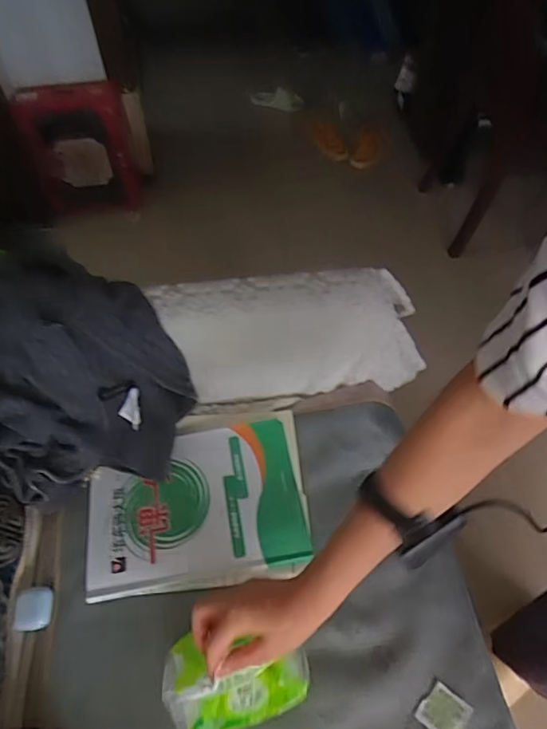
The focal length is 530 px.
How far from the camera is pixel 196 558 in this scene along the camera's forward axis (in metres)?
0.68

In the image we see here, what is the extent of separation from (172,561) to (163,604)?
0.05 m

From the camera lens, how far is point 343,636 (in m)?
0.63

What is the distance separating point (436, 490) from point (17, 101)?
1.83m

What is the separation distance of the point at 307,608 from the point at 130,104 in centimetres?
181.7

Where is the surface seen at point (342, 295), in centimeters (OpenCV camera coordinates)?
(9.9, -9.9, 75.6)

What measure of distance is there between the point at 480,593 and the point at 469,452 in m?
0.78

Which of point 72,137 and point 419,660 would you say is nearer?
point 419,660

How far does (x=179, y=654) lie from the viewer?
1.958 feet

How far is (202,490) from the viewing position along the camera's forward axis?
0.74m

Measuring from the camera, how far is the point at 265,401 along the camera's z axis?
2.806 ft

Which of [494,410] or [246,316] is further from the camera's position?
[246,316]

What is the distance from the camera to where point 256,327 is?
0.75 m

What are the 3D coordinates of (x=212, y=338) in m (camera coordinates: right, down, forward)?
(-0.087, -0.037, 0.751)

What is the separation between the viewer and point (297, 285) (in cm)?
76.7

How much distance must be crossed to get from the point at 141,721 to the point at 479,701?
39.0cm

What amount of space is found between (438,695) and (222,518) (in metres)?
0.33

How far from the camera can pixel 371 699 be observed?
1.971 ft

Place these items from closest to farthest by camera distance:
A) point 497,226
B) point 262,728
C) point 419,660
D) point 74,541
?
point 262,728
point 419,660
point 74,541
point 497,226

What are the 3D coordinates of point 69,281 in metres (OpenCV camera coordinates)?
(-0.288, -0.117, 0.744)

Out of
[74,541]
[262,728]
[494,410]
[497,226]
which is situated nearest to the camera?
[494,410]

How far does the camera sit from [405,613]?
655mm

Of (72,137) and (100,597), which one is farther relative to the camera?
(72,137)
